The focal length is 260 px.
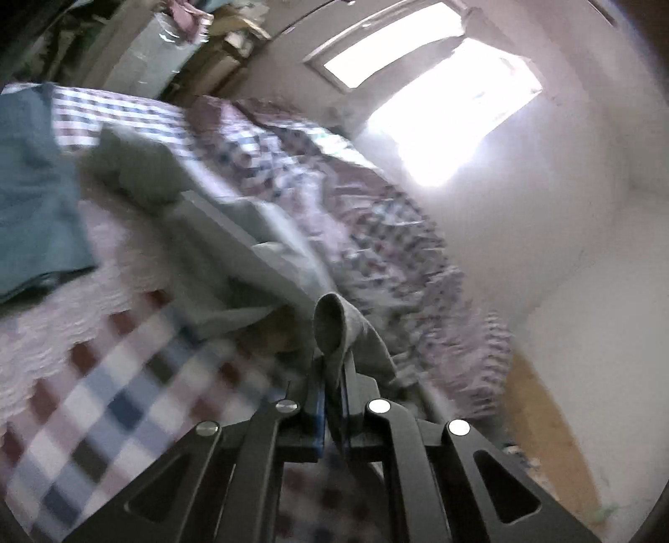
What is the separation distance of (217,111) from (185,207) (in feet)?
1.835

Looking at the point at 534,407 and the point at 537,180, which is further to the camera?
the point at 537,180

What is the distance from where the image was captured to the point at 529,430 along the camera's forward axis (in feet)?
2.783

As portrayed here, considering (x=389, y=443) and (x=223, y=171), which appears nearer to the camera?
(x=389, y=443)

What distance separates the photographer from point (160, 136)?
399mm

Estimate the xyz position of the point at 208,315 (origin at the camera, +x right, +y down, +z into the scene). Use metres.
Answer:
(-0.111, 0.023, 0.219)

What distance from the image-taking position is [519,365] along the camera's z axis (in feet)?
3.890

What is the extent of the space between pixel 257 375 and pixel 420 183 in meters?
1.291

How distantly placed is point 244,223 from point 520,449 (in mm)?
1409

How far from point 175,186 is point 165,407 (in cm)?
22.6

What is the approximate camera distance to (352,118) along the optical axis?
1.000m

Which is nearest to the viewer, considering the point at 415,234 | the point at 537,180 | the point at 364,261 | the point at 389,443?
the point at 389,443

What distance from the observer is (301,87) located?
3.353ft

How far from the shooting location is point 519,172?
108.7 centimetres

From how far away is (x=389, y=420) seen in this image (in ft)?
0.221

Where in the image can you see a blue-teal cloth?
(33,188)

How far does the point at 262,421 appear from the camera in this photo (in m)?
0.067

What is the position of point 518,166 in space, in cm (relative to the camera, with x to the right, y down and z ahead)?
(110.1, -72.6, 107.2)
